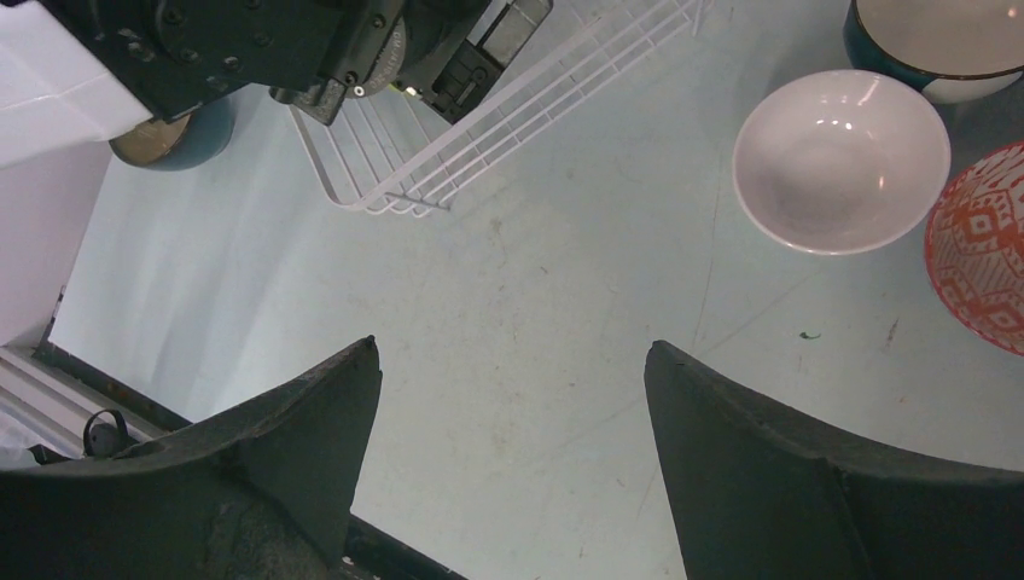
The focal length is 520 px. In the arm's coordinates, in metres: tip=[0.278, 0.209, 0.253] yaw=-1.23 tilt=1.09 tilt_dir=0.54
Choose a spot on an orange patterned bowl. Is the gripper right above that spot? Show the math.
Orange patterned bowl: pixel (984, 248)
Where the gripper would land: (633, 364)
Offset right in the picture ≈ 0.209 m
Offset up in the picture ≈ 0.065 m
Picture right, in the arm's axes = (cos(yaw), sin(yaw)) = (cos(-1.23), sin(-1.23)) = (0.334, -0.942)
Picture up, in the arm's axes = (-sin(yaw), cos(yaw)) = (0.942, 0.334)
Move = offset right × picture right + offset up × picture up = 0.209 × (0.334, -0.942) + 0.065 × (0.942, 0.334) = (0.131, -0.175) m
Target = tip + move = (0.278, 0.209) + (0.131, -0.175) = (0.409, 0.034) m
Distance to move = √(0.131² + (-0.175)²) = 0.219 m
Lined up (within 0.02 m)? 0.219 ≥ 0.02, so no
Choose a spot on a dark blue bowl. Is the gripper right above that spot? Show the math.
Dark blue bowl: pixel (937, 42)
Where the gripper would land: (633, 364)
Offset right in the picture ≈ 0.200 m
Offset up in the picture ≈ 0.199 m
Picture right, in the arm's axes = (cos(yaw), sin(yaw)) = (cos(-1.23), sin(-1.23)) = (0.334, -0.942)
Picture up, in the arm's axes = (-sin(yaw), cos(yaw)) = (0.942, 0.334)
Move = offset right × picture right + offset up × picture up = 0.200 × (0.334, -0.942) + 0.199 × (0.942, 0.334) = (0.254, -0.122) m
Target = tip + move = (0.278, 0.209) + (0.254, -0.122) = (0.532, 0.087) m
Distance to move = √(0.254² + (-0.122)²) = 0.282 m
Lined up (within 0.02 m)? 0.282 ≥ 0.02, so no
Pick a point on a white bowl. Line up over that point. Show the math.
White bowl: pixel (842, 160)
Where the gripper would land: (633, 364)
Offset right in the picture ≈ 0.144 m
Offset up in the picture ≈ 0.133 m
Picture right, in the arm's axes = (cos(yaw), sin(yaw)) = (cos(-1.23), sin(-1.23)) = (0.334, -0.942)
Picture up, in the arm's axes = (-sin(yaw), cos(yaw)) = (0.942, 0.334)
Move = offset right × picture right + offset up × picture up = 0.144 × (0.334, -0.942) + 0.133 × (0.942, 0.334) = (0.173, -0.091) m
Target = tip + move = (0.278, 0.209) + (0.173, -0.091) = (0.451, 0.118) m
Distance to move = √(0.173² + (-0.091)²) = 0.195 m
Lined up before the move (within 0.02 m)? 0.195 ≥ 0.02, so no
